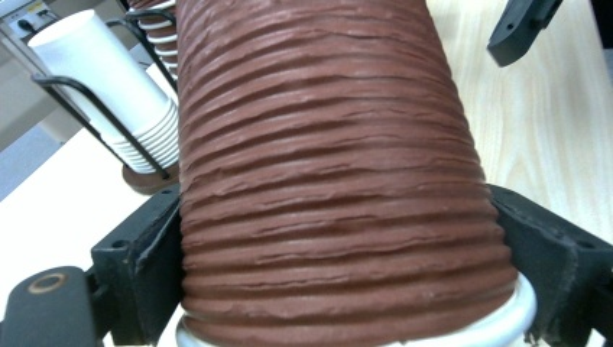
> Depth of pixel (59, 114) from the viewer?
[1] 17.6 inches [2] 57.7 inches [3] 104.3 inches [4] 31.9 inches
2
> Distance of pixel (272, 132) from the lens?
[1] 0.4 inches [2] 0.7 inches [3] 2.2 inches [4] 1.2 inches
3
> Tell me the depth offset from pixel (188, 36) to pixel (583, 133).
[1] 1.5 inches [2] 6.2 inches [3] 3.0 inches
2
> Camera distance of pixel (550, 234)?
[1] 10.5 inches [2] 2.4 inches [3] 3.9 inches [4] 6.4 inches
2
